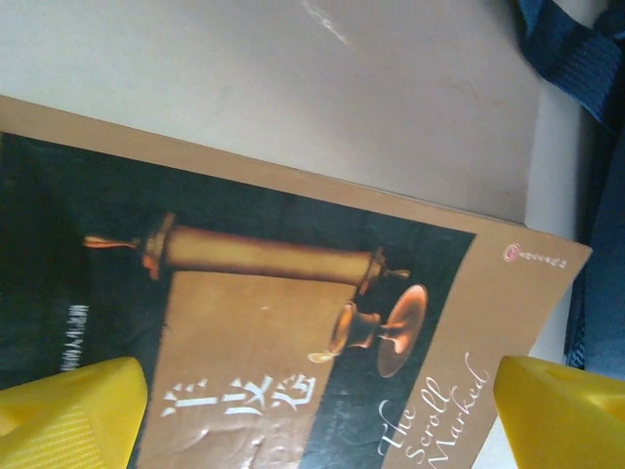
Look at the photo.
The strap @ (578, 58) has a depth from the camera of 6.4 inches.
For the fingers to line up with the strap @ (578, 58), the hand should shift 4.4 inches right.
